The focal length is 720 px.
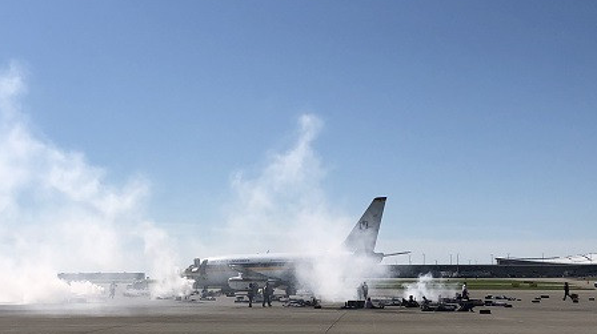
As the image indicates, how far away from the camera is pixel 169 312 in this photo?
52598 millimetres

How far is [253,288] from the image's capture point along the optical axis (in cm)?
7462

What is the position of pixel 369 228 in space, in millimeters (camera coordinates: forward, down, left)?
(79725, 6834, -7874)

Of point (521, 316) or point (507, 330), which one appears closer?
point (507, 330)

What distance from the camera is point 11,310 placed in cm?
5536

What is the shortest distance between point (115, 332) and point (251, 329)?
21.6 ft

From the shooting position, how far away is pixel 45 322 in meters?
40.2

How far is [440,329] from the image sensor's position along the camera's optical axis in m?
34.9

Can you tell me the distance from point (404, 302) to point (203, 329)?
85.5 feet

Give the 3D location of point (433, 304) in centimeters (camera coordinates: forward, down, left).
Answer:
(5547, 1062, -1043)

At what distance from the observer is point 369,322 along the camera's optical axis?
39900 mm

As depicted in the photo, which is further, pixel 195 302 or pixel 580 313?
pixel 195 302

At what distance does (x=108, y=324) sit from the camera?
39099 millimetres

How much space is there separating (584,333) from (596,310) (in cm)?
2204

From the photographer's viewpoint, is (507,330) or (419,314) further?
(419,314)

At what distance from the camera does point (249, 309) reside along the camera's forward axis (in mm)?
57358

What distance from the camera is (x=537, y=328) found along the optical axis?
3553 cm

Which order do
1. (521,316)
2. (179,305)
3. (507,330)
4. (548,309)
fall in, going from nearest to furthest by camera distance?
1. (507,330)
2. (521,316)
3. (548,309)
4. (179,305)

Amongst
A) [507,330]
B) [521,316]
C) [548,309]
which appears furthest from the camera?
[548,309]

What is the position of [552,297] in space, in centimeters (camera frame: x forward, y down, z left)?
(8022, 1454, -2815)

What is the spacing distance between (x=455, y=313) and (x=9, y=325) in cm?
2905

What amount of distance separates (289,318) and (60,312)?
19.0 m

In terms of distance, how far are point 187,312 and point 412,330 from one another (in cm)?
2323
